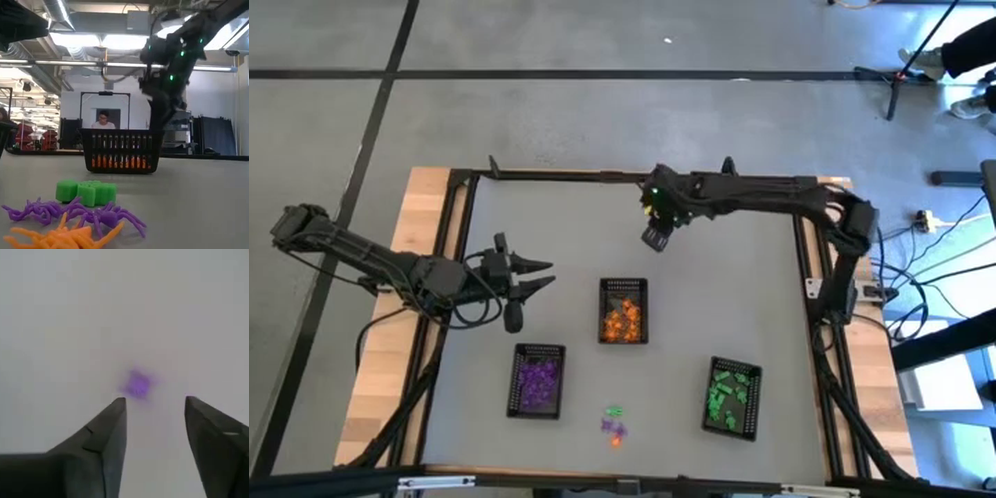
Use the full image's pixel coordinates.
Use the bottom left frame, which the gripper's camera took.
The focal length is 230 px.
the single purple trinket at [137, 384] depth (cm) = 18
